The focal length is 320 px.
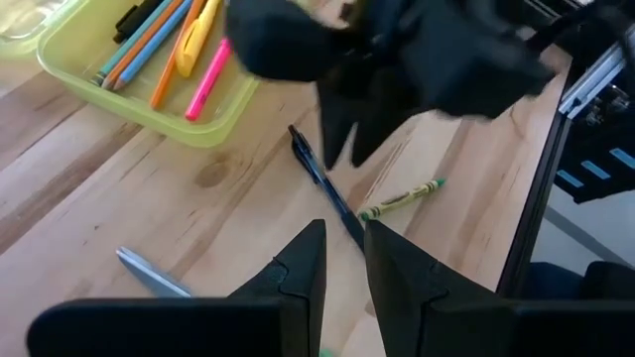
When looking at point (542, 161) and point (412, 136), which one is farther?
point (542, 161)

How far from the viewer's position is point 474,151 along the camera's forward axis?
32.0 centimetres

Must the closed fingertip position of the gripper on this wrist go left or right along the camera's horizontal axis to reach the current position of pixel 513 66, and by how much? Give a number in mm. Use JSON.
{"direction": "right", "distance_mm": 70}

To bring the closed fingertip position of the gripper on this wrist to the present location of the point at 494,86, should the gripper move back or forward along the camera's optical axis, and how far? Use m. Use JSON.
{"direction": "forward", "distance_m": 0.030}

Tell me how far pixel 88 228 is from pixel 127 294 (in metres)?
0.052

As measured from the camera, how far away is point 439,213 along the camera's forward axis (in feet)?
0.935

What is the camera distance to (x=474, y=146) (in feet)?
1.056

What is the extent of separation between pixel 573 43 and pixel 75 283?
56.5 cm

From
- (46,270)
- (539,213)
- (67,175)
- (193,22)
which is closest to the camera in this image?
(46,270)

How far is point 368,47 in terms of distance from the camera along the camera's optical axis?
171 millimetres

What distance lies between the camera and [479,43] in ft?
0.426

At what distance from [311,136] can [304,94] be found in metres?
0.043

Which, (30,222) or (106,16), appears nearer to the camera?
(30,222)

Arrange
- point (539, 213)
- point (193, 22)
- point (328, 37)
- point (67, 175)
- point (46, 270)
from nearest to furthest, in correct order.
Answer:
1. point (328, 37)
2. point (46, 270)
3. point (67, 175)
4. point (193, 22)
5. point (539, 213)

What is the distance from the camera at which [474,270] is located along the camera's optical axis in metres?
0.274

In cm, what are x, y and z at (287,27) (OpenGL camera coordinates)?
(-1.4, 6.5, -13.5)

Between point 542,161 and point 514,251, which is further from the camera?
point 542,161

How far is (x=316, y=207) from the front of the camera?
259 millimetres

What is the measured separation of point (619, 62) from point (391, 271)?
42.6 centimetres

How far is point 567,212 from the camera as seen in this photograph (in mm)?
1322

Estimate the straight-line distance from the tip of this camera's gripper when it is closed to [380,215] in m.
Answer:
0.167

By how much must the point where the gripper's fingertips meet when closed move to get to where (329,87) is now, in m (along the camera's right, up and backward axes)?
(-0.005, 0.070, -0.067)

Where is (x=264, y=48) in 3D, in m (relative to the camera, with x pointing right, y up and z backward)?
(-0.023, 0.055, -0.133)

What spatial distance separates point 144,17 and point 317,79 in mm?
213

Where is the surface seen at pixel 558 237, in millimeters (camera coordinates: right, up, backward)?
(953, -224, -1272)

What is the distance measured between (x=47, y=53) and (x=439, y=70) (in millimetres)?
259

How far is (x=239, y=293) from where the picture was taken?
6.2cm
